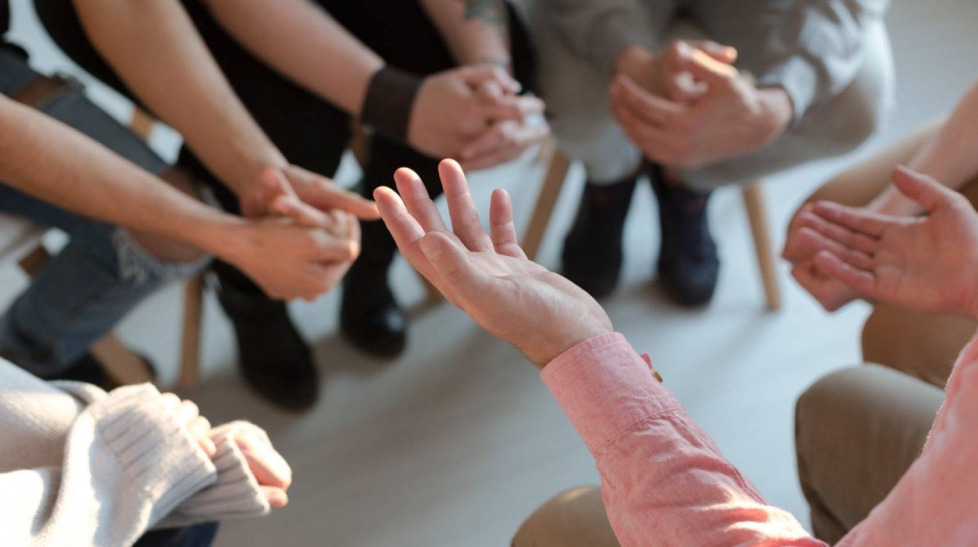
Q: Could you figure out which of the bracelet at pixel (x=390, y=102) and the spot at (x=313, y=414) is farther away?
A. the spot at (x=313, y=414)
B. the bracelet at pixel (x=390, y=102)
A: A
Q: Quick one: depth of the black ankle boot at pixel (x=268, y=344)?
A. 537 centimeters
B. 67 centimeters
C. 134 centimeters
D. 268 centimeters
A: C
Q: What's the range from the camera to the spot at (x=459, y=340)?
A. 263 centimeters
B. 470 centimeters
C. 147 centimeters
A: C
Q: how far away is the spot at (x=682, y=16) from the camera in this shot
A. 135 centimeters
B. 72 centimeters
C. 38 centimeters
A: A
